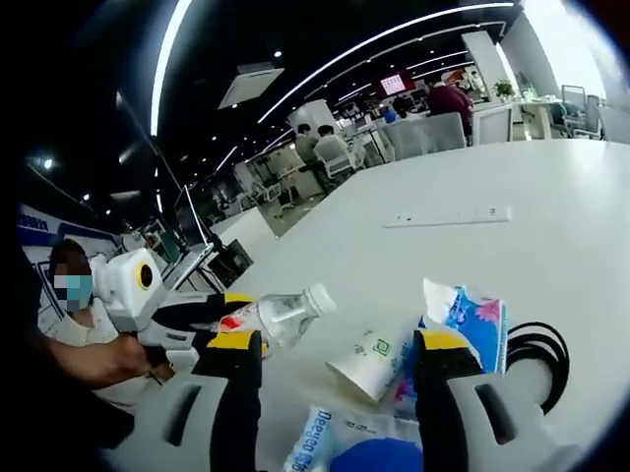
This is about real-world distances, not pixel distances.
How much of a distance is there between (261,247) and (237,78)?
2502 millimetres

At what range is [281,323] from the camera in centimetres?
18.0

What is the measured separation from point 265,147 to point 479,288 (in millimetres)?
6285

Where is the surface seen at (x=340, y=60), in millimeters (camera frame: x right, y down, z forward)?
(138, -4031, 3395)

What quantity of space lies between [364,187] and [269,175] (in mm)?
5038

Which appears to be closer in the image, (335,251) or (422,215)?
(422,215)

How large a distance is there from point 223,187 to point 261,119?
7.024 ft

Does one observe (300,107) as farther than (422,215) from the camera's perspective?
Yes

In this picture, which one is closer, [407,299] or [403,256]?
[407,299]

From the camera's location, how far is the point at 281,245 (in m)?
0.743

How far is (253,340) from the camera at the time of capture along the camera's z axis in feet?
0.302

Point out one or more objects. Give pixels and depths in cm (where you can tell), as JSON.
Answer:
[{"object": "tissue pack", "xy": [465, 317], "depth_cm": 18.3}, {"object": "tipped paper cup", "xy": [369, 362], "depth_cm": 17.6}, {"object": "coiled black cable", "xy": [536, 346]}]

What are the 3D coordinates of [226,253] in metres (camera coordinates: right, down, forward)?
(-0.508, 0.065, 0.898)

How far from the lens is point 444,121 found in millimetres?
820

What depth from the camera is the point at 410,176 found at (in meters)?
0.727

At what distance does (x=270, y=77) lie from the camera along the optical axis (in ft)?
8.443

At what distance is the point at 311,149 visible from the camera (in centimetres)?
330.6

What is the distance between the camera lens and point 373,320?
11.53 inches
